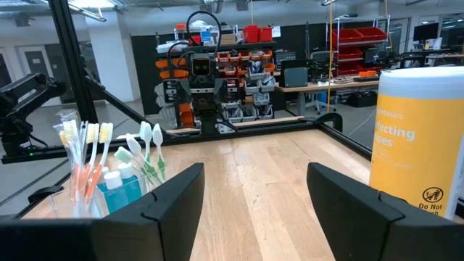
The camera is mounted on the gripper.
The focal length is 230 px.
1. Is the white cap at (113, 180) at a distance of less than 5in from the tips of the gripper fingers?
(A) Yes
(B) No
(B)
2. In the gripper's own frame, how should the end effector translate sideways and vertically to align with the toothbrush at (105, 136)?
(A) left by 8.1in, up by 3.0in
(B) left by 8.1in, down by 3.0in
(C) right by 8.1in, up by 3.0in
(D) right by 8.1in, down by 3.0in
(B)
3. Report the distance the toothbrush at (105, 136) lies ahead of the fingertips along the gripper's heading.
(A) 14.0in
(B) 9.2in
(B)
